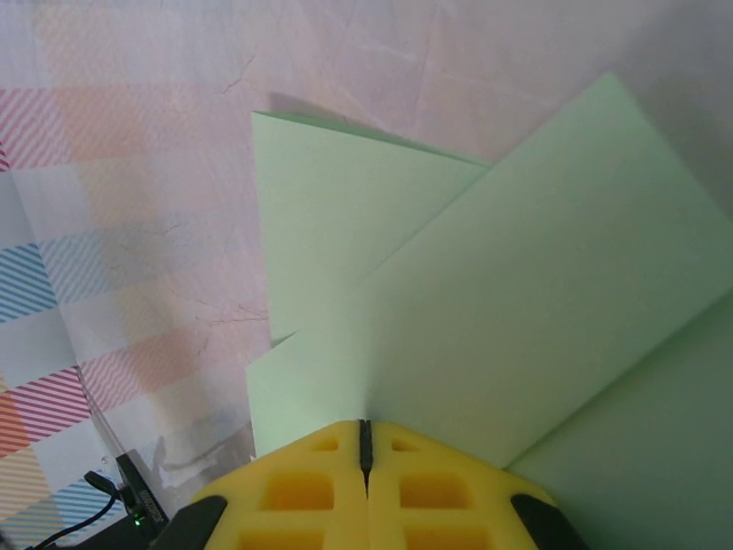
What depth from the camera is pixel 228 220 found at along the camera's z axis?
0.117m

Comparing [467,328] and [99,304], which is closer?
[467,328]

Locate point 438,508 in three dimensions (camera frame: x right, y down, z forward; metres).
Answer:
(0.012, 0.036, 0.070)

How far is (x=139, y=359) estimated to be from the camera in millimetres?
259

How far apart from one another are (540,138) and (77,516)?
0.818 meters

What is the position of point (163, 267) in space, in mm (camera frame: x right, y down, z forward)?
(-76, -3, 172)

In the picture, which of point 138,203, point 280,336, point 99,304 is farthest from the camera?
point 99,304

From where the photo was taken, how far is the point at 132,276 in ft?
0.697

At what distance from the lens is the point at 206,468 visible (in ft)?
0.709

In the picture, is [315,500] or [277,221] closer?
[315,500]

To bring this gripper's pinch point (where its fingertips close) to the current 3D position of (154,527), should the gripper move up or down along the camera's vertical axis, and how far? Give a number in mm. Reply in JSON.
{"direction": "down", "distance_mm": 182}

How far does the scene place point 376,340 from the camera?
84 millimetres

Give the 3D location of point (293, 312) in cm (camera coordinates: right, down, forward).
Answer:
(-1.6, 0.8, 10.4)

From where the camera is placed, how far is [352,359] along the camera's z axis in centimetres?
9.1

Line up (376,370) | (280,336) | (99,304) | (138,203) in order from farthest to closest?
(99,304)
(138,203)
(280,336)
(376,370)

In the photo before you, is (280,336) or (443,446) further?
(280,336)

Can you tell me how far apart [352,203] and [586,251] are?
40 millimetres

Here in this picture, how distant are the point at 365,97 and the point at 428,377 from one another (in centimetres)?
4.6

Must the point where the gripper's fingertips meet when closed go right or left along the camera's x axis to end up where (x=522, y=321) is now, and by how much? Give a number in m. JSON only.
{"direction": "right", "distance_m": 0.020}

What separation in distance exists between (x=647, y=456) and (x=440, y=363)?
30mm

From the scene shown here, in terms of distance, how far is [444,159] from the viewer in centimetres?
6.1

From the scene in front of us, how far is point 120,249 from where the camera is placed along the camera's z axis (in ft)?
0.701

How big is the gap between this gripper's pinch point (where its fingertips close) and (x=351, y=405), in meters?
0.009

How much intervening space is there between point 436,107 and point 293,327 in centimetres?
6.3

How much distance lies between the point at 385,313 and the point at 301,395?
0.046 meters

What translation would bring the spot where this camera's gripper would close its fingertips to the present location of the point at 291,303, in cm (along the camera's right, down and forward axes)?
(-1.8, -2.9, 1.1)

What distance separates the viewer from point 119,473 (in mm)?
487
